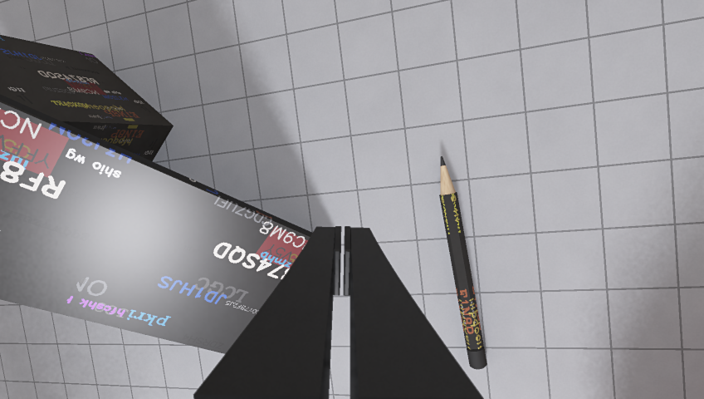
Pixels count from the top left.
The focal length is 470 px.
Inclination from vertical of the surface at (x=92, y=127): 0 degrees
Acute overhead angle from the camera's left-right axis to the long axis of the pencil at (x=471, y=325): 79 degrees
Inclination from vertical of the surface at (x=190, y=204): 48 degrees
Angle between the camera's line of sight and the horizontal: 72 degrees
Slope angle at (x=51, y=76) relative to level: 90 degrees
